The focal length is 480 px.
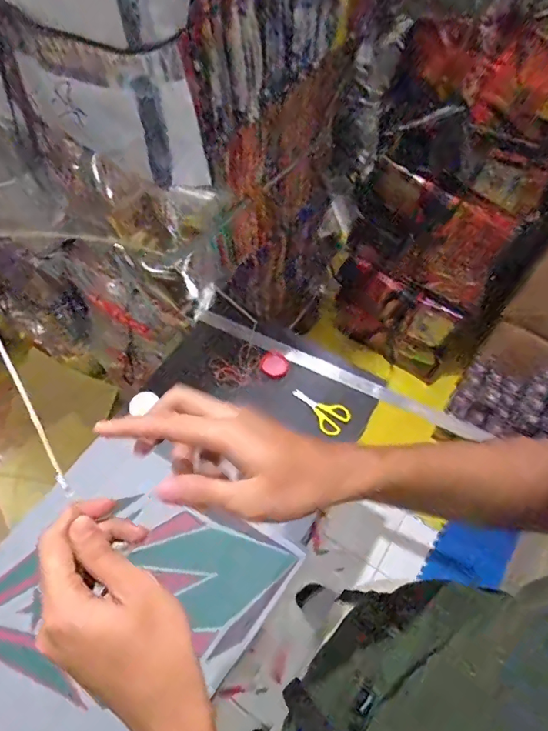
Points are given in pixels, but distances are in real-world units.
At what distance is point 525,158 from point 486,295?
0.610m

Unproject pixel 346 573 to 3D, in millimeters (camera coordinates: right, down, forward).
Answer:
(218, 625, 1431)

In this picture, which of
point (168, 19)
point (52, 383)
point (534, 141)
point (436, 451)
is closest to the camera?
point (436, 451)

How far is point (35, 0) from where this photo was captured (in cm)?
57.4

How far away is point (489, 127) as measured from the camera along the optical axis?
981 millimetres

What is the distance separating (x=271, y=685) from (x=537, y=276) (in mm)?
1388

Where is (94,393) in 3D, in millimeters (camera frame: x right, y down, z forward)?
(-569, 89, 1508)

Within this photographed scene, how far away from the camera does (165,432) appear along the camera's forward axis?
1.009ft

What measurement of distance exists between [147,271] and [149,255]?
0.042 metres

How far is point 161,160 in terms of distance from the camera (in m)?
0.684

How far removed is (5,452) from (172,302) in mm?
958

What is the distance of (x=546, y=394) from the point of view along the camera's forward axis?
147.5 cm

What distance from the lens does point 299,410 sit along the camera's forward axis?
0.909 m

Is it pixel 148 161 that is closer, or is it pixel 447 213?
pixel 148 161

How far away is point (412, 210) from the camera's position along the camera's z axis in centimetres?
131.3

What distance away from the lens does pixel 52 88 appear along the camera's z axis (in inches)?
25.94

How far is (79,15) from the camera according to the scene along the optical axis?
0.563 m

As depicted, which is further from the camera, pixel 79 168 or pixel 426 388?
pixel 426 388

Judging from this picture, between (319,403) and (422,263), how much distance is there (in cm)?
86.2

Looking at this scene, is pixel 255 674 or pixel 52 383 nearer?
pixel 255 674

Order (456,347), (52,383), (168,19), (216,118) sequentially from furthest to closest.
1. (456,347)
2. (52,383)
3. (216,118)
4. (168,19)

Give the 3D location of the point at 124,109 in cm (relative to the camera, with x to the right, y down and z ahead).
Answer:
(-20.0, -34.1, 63.5)

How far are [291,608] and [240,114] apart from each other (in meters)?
1.268
